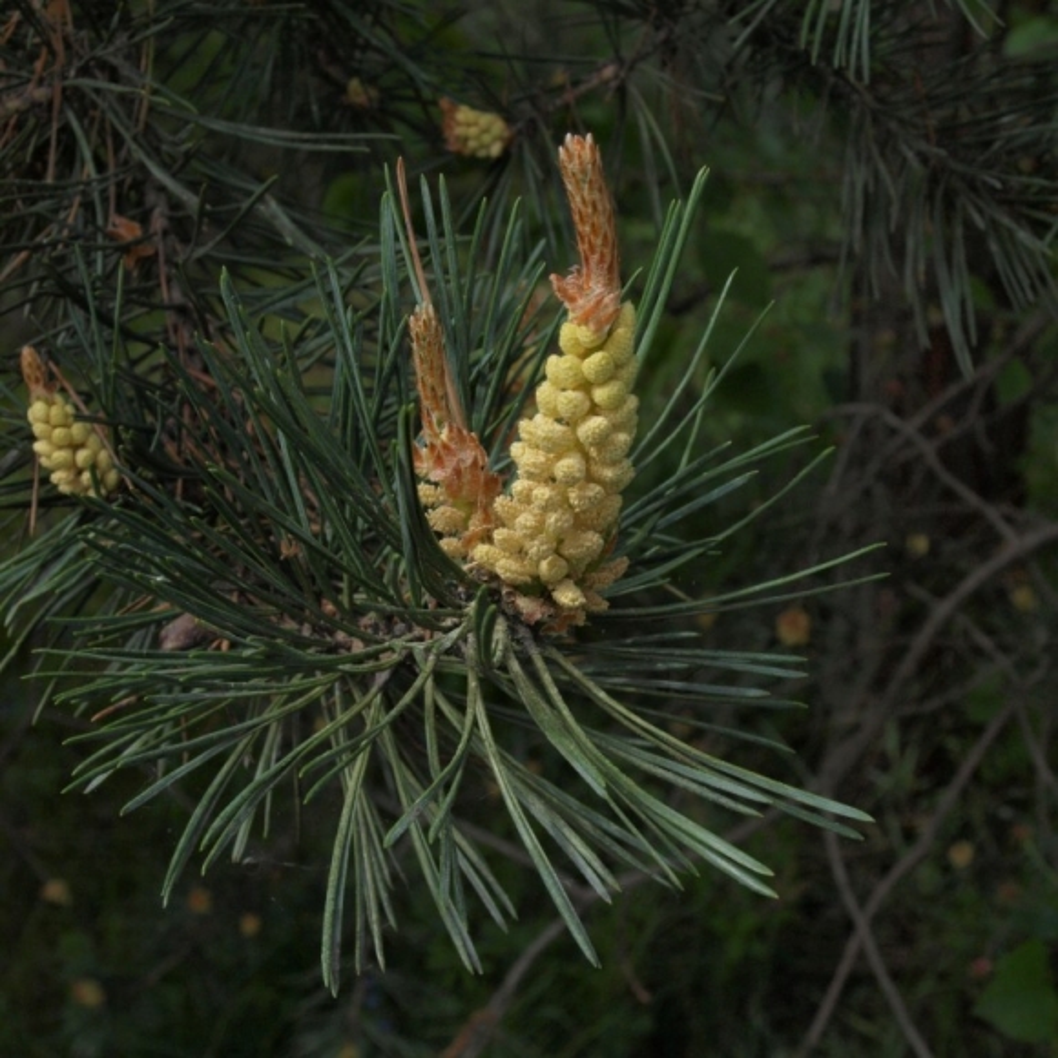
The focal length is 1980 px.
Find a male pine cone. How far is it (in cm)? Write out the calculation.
Pixel: (573, 427)
Endpoints: (551, 617), (591, 139)
Size in the image = sqrt((591 - 551)^2 + (617 - 139)^2) = 480 px
Physical size: about 6.3 cm
Distance from the camera = focal length * physical size / size in the image = 1980 * 6.3 / 480 = 26.0 cm
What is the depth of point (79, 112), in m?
0.35
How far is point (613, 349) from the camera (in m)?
0.26
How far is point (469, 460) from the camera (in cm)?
27.4
